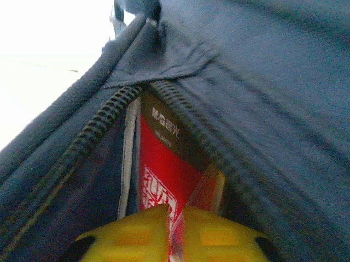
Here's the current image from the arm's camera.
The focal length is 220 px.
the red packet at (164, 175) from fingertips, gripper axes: Left: 0.6 cm, up: 0.4 cm, forward: 2.4 cm.
